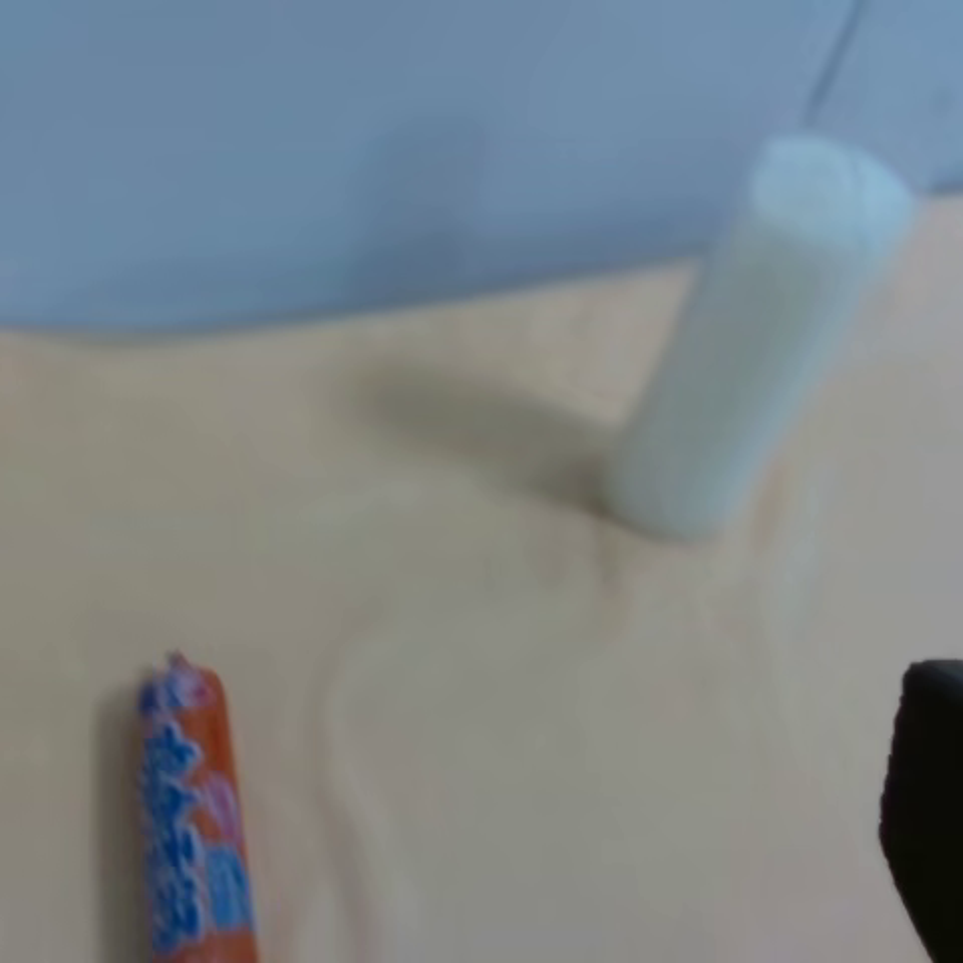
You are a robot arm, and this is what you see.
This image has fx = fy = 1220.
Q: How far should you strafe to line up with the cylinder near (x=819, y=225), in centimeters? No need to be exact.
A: 13 cm right
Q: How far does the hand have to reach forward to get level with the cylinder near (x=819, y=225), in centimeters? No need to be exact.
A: roughly 24 cm
